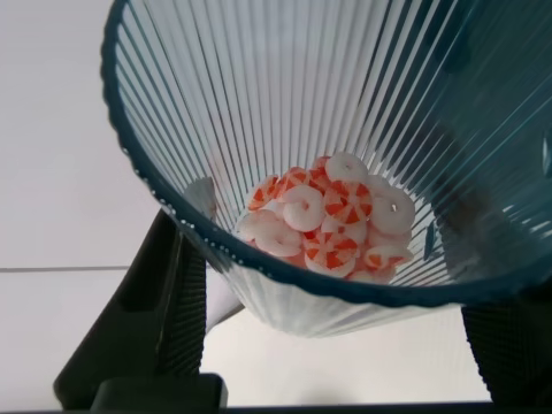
Prompt: Of the two, the spot at (408, 358) and the spot at (347, 359), which one is farther back? Reply in plain English.
Response: My answer is the spot at (347, 359).

Prompt: Which one's nearer, the spot at (4, 147) or the spot at (67, 213)? Reply in plain English.
Response: Should be the spot at (4, 147).

Prompt: How much distance separates the camera from the spot at (4, 314)? Reply in plain English.
Response: 35.6 cm or so.

Prompt: How far from the camera would you say the spot at (61, 25) is? Reply in plain English.
Response: The spot at (61, 25) sits about 20.2 cm away.

Prompt: Could you estimate how far the spot at (101, 347) is from the camera? Reply in plain English.
Response: 7.0 cm from the camera.

